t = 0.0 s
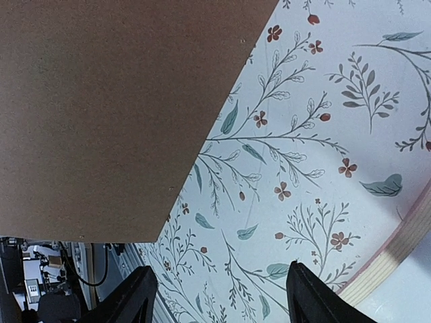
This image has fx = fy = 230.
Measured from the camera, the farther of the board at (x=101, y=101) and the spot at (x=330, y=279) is the board at (x=101, y=101).
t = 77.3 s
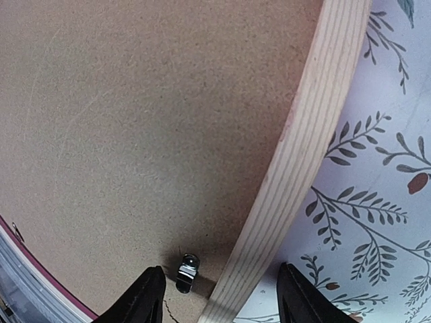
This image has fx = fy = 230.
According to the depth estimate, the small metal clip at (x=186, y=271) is 94 millimeters from the camera.
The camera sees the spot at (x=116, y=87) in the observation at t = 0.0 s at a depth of 159 millimeters.
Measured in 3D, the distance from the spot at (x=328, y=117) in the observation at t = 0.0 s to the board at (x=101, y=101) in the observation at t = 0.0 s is 168 millimeters.
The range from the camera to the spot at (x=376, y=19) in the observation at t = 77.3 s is 61 millimeters.
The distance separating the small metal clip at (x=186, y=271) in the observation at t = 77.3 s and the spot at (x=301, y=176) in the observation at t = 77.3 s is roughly 65 millimeters.
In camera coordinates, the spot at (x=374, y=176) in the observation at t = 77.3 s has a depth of 74 millimeters.
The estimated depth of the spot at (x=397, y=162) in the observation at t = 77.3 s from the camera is 70 millimeters.
